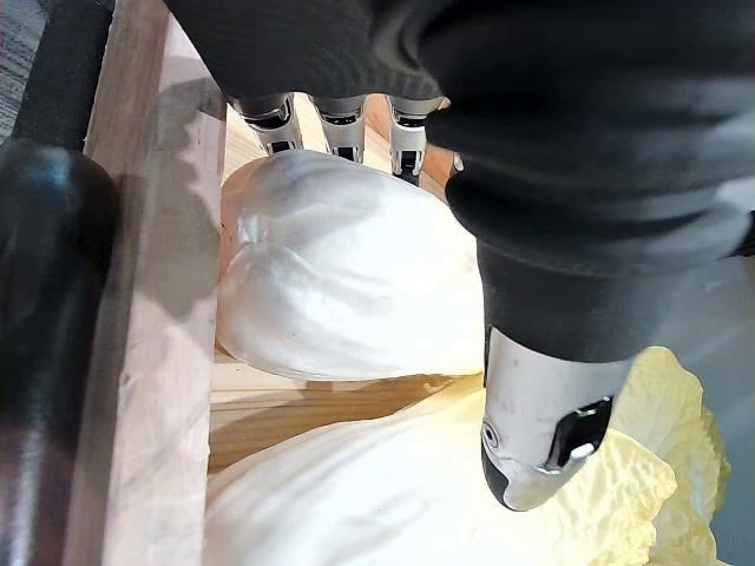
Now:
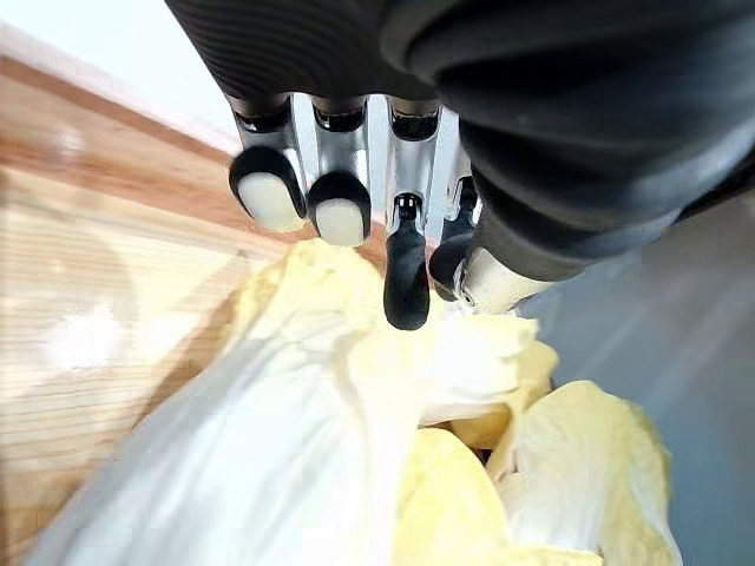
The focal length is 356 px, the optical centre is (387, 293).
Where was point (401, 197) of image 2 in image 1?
moved
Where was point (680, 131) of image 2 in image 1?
on the gripper
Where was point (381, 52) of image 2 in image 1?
on the gripper
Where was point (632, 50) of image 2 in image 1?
on the gripper
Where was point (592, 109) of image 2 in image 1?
on the gripper
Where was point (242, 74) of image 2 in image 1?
on the gripper
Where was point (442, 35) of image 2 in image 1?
on the gripper
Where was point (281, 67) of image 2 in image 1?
on the gripper
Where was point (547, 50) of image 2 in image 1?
on the gripper
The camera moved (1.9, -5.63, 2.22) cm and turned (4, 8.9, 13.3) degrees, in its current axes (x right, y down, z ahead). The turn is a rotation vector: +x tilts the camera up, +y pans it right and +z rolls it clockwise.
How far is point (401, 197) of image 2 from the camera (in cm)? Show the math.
Match in image 1: it moved, so can't triangulate
Estimated depth ≈ 13.5 cm
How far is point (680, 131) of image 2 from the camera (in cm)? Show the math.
Match in image 1: it moves with the camera, so can't triangulate
Estimated depth ≈ 4.4 cm
